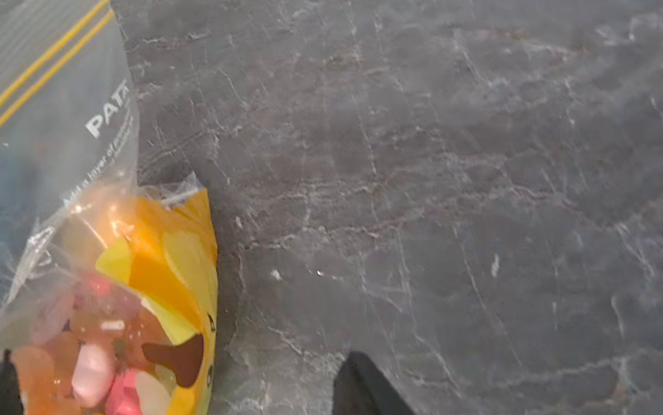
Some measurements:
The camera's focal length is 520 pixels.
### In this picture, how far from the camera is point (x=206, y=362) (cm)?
Estimated at 19.8 centimeters.

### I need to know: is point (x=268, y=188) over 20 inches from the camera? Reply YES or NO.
NO

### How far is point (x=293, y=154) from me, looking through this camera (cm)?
Approximately 26.6 centimeters.

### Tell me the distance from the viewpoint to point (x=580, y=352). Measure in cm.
I'd say 22.5 centimeters.

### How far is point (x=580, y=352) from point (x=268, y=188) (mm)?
About 129 millimeters, straight-line.

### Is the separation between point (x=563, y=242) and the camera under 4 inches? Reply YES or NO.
NO

